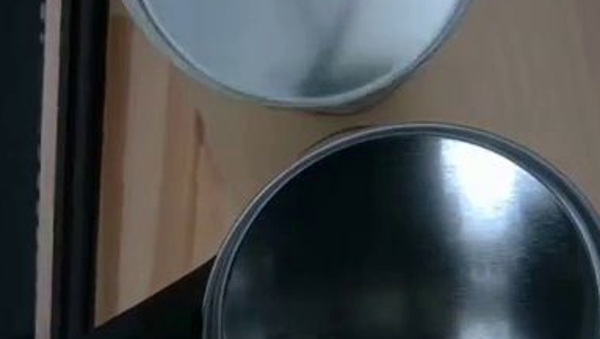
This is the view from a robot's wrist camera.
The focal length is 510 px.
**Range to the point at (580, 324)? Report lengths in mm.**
73 mm

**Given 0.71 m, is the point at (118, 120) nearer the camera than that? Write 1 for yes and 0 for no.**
1

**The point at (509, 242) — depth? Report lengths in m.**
0.076 m

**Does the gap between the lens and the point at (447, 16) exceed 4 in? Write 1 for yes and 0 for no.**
0

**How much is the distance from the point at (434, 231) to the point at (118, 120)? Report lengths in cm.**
30.0 cm

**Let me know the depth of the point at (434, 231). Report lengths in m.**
0.078 m

